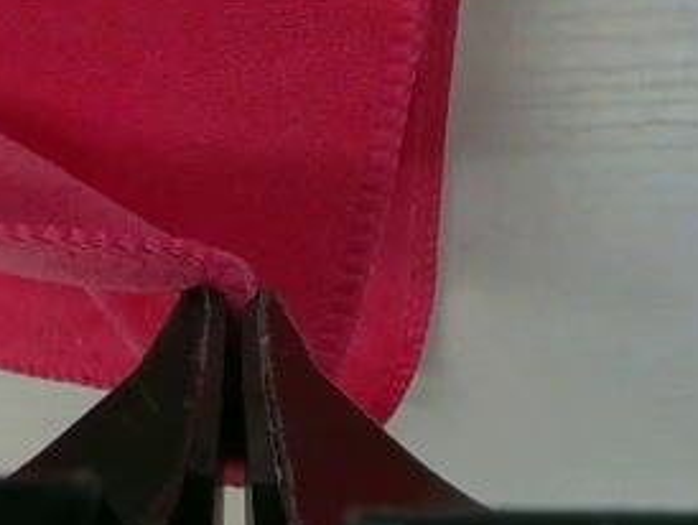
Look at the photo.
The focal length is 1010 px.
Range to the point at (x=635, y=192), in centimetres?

22.1 cm.

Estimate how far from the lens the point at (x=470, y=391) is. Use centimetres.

The point at (x=470, y=391) sits about 24.5 cm away.

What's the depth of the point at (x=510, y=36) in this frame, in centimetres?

Around 20.9 cm.

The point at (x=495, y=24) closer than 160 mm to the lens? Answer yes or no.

no

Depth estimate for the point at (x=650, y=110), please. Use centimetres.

Close to 21.3 cm.

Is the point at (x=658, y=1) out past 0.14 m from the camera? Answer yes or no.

yes

